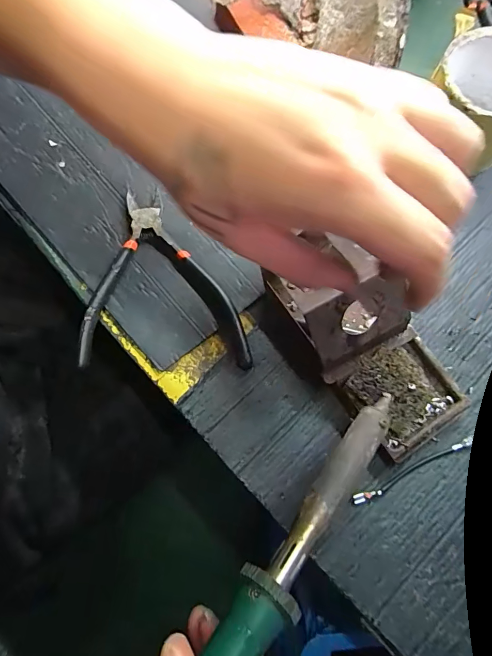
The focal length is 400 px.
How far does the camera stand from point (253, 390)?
30.3cm

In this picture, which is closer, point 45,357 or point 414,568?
point 414,568

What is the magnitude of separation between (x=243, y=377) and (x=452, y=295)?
0.181 metres

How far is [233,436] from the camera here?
0.965 feet

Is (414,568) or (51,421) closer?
(414,568)

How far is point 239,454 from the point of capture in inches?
11.46

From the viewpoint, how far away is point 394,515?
282mm

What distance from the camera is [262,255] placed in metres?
0.169

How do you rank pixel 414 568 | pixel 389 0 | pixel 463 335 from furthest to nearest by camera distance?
pixel 463 335
pixel 414 568
pixel 389 0

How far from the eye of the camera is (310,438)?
294mm

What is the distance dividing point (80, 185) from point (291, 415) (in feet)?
0.832

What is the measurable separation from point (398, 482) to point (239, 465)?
0.378ft

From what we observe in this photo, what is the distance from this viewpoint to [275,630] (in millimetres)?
177

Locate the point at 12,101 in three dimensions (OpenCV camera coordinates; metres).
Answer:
(-0.201, -0.195, 0.346)

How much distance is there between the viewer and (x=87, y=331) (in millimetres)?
294

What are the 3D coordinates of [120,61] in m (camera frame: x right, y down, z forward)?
(-0.044, -0.093, 0.140)

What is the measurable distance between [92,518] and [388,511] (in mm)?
293

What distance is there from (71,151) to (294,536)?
33.7 cm

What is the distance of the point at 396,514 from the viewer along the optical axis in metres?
0.282

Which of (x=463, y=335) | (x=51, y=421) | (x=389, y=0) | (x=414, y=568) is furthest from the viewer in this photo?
(x=51, y=421)

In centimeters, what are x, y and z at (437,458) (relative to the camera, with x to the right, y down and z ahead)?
(14.0, 9.5, 29.2)

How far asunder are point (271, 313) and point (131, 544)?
0.952ft

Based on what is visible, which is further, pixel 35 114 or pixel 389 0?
pixel 35 114
